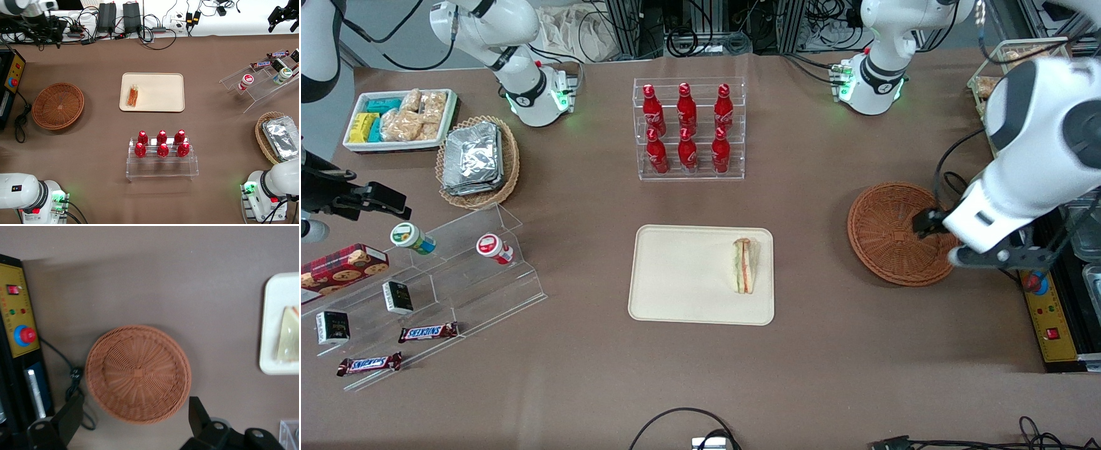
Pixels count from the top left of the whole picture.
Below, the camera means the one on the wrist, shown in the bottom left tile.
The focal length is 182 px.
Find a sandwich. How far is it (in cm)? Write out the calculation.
Pixel: (288, 335)
Edge pixels: (288, 306), (288, 361)
Apparent span = 361 - 306 = 55 px
Real span ≈ 15.2 cm
Distance = focal length * real span / apparent span = 182 * 15.2 / 55 = 50.3 cm
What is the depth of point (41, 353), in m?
0.558
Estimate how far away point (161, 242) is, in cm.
46.5
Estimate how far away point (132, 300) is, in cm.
50.4
